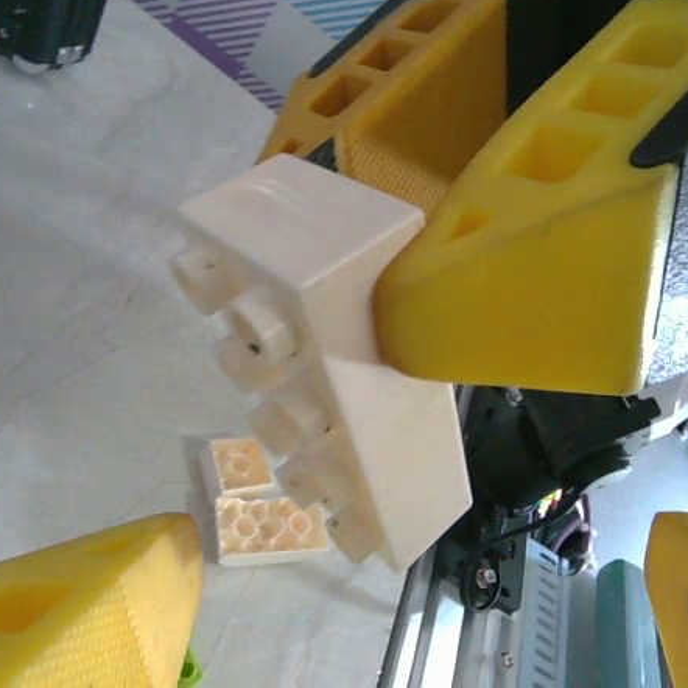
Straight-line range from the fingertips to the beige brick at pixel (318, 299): 0.045 m.
